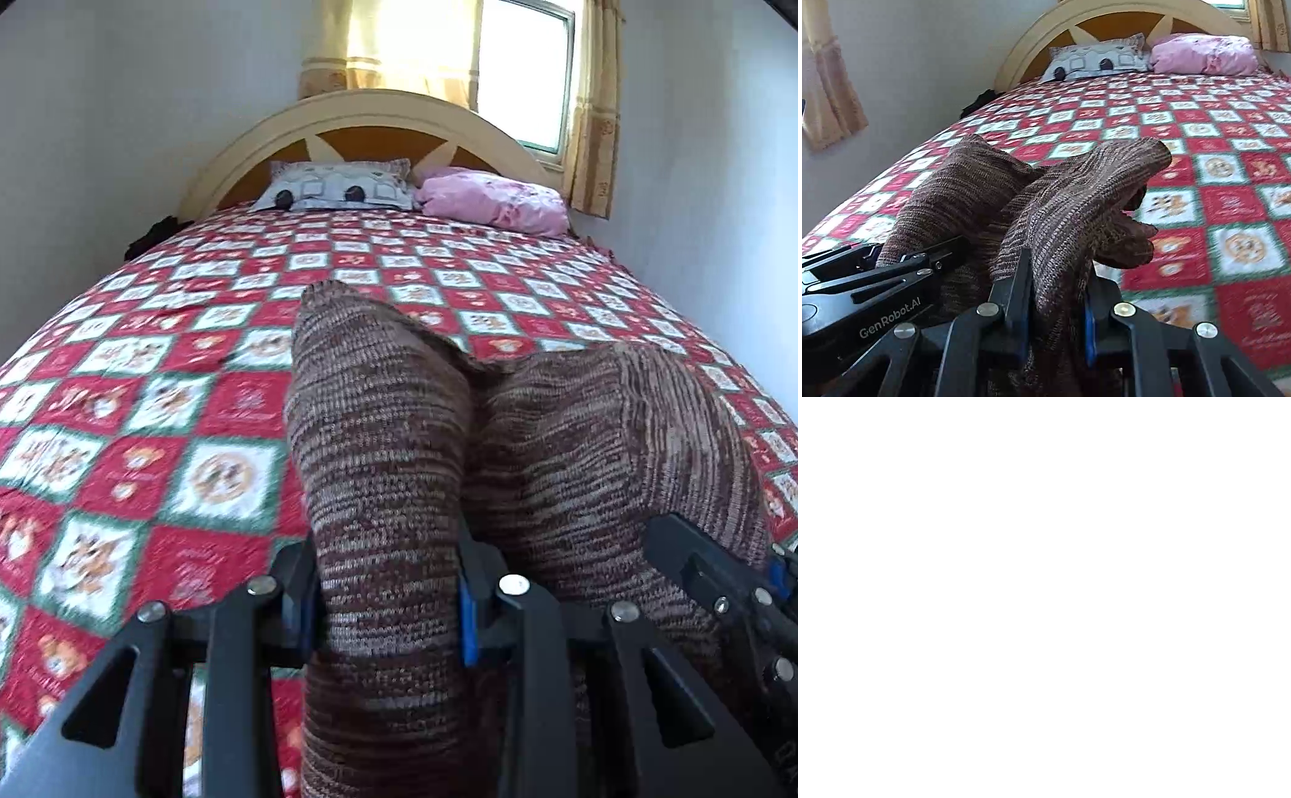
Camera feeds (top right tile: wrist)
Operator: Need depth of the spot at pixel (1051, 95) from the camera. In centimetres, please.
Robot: The spot at pixel (1051, 95) is at a depth of 115.5 cm.
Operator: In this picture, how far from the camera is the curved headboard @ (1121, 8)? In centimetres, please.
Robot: Relative to the camera, the curved headboard @ (1121, 8) sits at a depth of 131.7 cm.
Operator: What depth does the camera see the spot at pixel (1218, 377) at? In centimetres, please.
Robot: In this image, the depth of the spot at pixel (1218, 377) is roughly 4.5 cm.
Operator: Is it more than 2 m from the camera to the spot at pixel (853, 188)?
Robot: no
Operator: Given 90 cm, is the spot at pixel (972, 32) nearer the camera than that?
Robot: no
